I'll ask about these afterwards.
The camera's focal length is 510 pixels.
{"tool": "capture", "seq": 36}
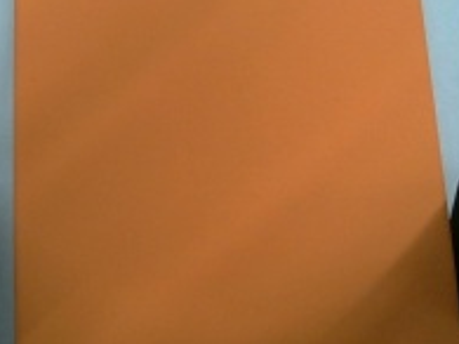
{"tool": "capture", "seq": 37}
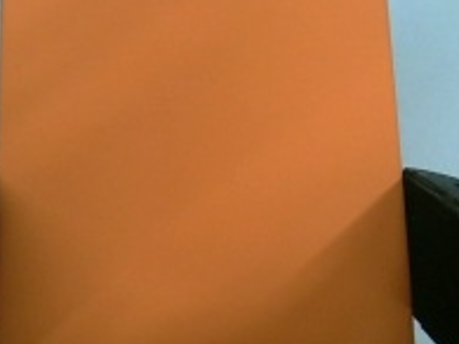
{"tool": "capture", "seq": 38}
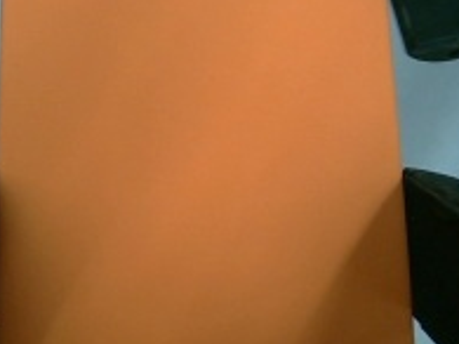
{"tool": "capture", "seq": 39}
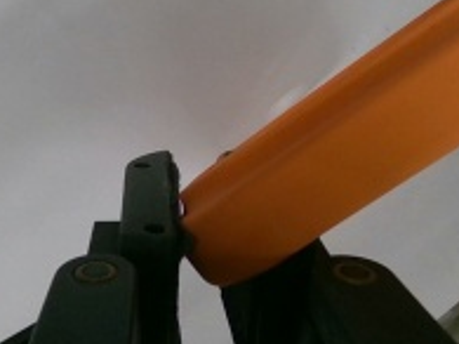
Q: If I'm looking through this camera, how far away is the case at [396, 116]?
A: 7.9 centimetres
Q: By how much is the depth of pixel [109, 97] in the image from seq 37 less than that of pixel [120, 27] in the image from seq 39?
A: 11.9 centimetres
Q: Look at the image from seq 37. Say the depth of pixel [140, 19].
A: 9.1 centimetres
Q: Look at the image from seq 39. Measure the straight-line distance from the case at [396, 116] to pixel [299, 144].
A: 1.4 centimetres
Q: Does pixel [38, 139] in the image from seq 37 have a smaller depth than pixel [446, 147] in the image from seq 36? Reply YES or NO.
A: YES
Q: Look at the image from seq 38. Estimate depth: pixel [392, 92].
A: 9.4 centimetres
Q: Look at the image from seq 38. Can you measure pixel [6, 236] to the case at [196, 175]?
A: 3.3 centimetres
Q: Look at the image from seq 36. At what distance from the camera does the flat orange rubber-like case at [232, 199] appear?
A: 8.1 centimetres
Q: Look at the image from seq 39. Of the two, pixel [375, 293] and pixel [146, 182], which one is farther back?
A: pixel [146, 182]
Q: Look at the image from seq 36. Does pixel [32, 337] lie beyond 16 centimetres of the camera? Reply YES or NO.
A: NO
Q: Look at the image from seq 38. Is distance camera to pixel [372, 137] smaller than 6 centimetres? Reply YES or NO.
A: NO
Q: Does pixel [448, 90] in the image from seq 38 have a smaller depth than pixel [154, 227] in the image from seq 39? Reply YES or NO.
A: NO
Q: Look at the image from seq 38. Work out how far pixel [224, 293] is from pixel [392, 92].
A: 4.5 centimetres
